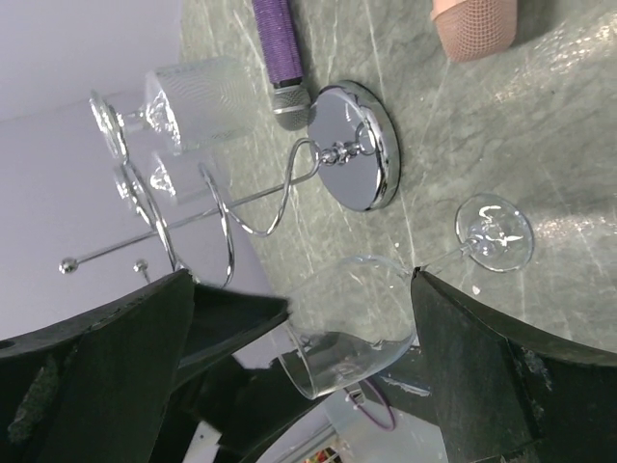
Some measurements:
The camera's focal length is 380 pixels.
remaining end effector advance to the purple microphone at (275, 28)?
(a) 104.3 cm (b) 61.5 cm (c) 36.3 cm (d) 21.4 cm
(c) 36.3 cm
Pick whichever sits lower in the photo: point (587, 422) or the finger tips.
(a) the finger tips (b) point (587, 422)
(b) point (587, 422)
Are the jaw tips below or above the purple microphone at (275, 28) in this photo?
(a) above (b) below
(b) below
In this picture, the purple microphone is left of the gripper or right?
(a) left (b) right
(a) left
